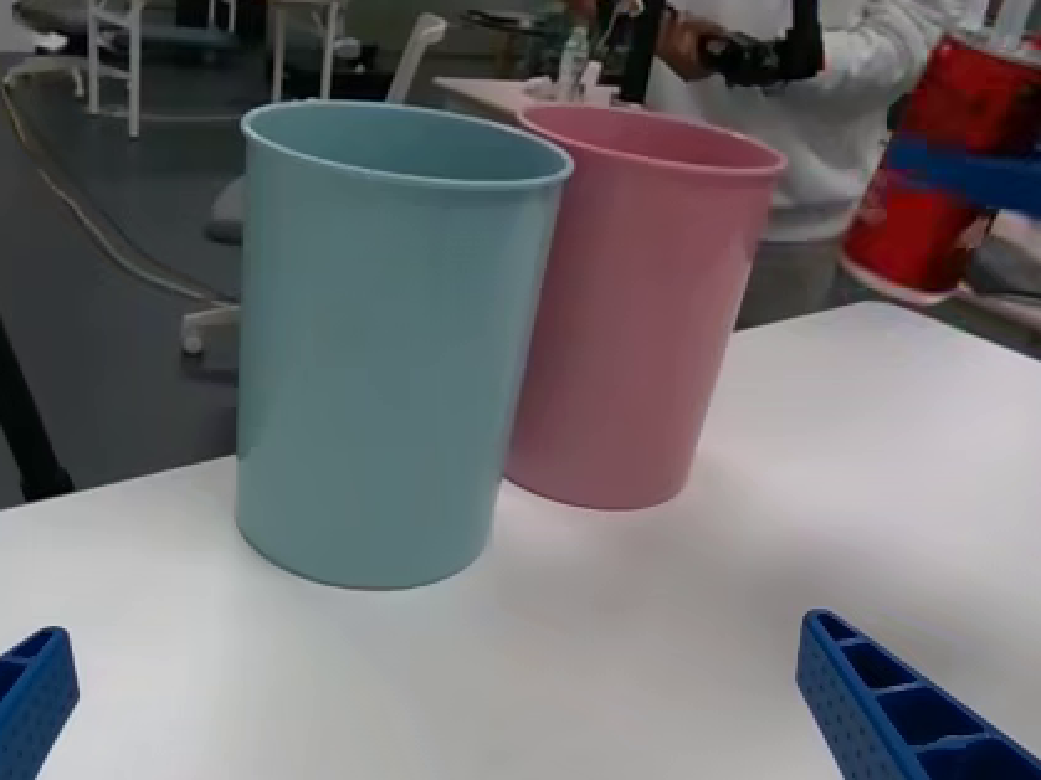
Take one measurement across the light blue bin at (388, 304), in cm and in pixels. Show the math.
Physical span ~ 24.1 cm
Edge pixels: (399, 588), (408, 111)
Apparent span = sqrt((408 - 399)**2 + (588 - 111)**2) = 477 px
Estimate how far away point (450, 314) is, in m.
0.401
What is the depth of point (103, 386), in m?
2.224
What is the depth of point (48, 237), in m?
3.034
